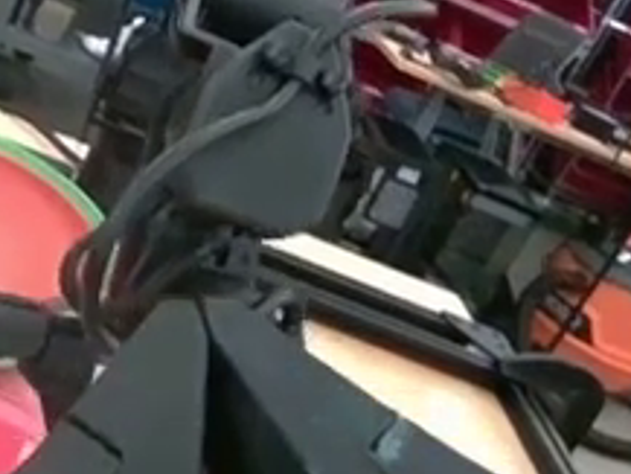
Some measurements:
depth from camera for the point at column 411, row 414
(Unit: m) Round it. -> 0.7 m.
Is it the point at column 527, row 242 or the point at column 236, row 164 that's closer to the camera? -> The point at column 236, row 164.
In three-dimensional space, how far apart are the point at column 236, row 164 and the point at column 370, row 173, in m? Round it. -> 2.7 m.
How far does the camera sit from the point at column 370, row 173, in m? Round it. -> 3.0 m.
